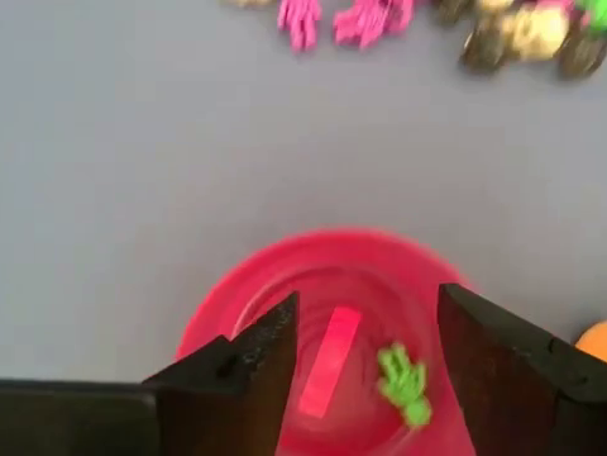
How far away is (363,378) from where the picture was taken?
0.179m

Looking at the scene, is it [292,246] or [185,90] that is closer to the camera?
[292,246]

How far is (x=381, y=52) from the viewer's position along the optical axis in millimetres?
189

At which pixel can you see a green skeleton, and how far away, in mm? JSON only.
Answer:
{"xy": [404, 384], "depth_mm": 169}

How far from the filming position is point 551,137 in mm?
191

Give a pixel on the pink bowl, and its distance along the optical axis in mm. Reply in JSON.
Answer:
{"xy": [330, 272], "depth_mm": 175}

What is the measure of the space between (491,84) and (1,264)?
233mm

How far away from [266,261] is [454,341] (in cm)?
8.2

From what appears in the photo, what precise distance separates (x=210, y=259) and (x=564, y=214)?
0.548 ft

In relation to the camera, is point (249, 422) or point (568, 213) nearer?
point (249, 422)

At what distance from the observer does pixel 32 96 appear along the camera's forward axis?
0.181 metres

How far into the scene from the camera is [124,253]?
179 millimetres

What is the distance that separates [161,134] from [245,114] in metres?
0.038

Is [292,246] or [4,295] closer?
[292,246]

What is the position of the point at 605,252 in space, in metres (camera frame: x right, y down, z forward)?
(0.146, 0.012, 0.190)

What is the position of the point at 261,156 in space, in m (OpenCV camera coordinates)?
(-0.019, -0.032, 0.184)

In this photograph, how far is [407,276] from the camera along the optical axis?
0.169 metres

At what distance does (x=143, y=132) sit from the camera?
182mm

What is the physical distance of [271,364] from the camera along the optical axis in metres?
0.075
